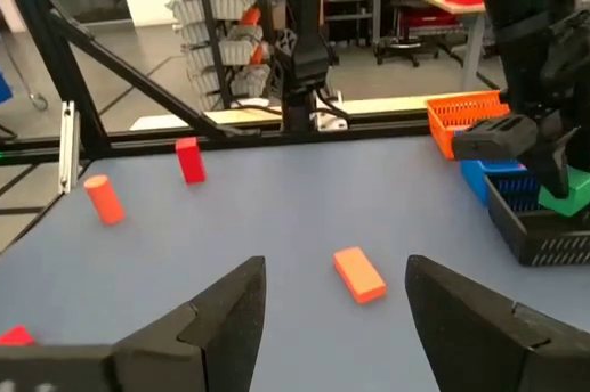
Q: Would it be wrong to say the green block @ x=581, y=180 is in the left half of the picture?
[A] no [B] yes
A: [B]
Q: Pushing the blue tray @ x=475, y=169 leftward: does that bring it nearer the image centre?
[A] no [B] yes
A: [B]
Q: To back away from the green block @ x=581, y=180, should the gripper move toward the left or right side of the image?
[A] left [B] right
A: [A]
